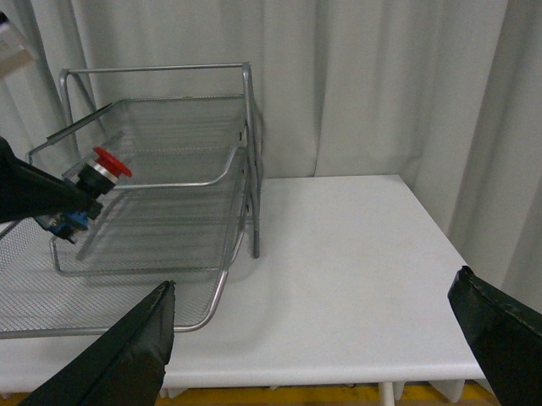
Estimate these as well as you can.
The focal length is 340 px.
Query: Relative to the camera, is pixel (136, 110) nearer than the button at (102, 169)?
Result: Nope
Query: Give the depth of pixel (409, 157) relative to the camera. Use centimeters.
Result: 74.1 centimeters
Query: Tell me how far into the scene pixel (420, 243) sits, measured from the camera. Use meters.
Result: 0.551 meters
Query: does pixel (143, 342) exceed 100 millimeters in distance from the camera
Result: Nope
